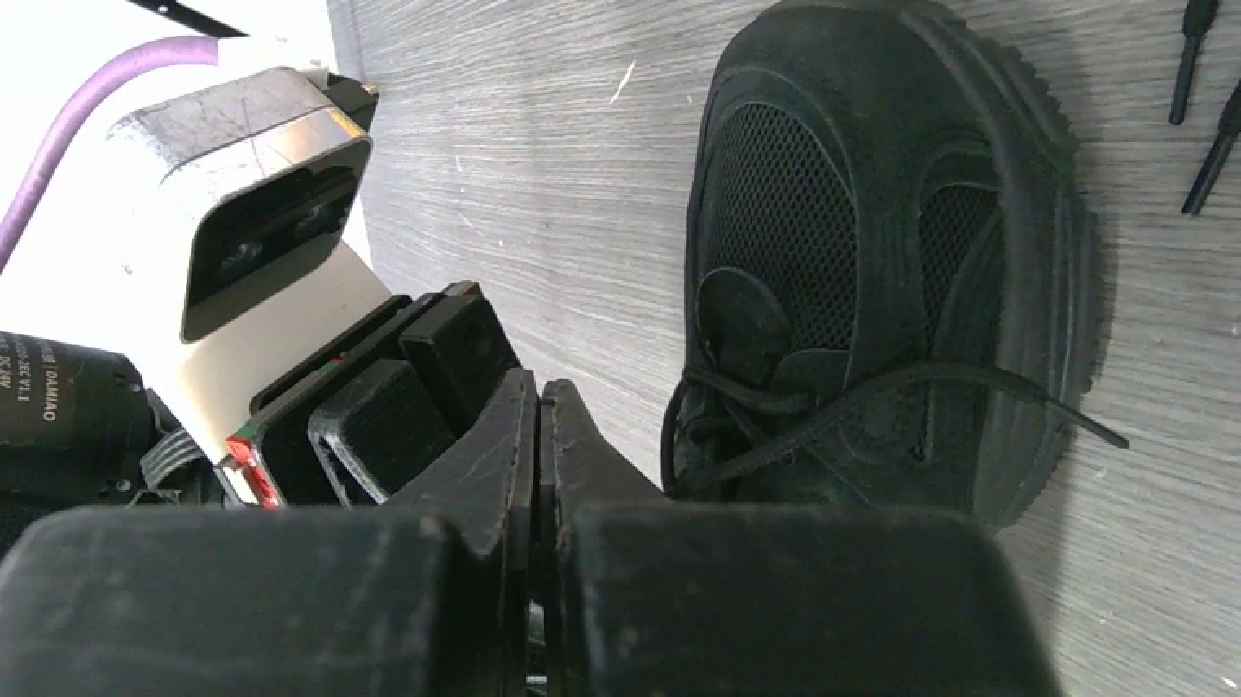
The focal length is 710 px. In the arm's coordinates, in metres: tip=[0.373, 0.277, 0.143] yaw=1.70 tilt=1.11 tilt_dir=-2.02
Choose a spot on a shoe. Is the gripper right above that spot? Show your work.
Shoe: pixel (885, 241)
Spot straight below the gripper: (539, 388)
Gap right in the picture ≈ 0.029 m
Gap up in the picture ≈ 0.030 m
Picture right, in the arm's axes = (cos(yaw), sin(yaw)) = (cos(1.70), sin(1.70)) = (-0.129, 0.992)
Picture up, in the arm's axes = (-sin(yaw), cos(yaw)) = (-0.992, -0.129)
Move = gap right × picture right + gap up × picture up = 0.029 × (-0.129, 0.992) + 0.030 × (-0.992, -0.129) = (-0.034, 0.025) m
Target = tip + move = (0.373, 0.277) + (-0.034, 0.025) = (0.339, 0.302) m
Length of the move = √((-0.034)² + 0.025²) = 0.042 m
Lined up (within 0.02 m)? 0.042 ≥ 0.02, so no
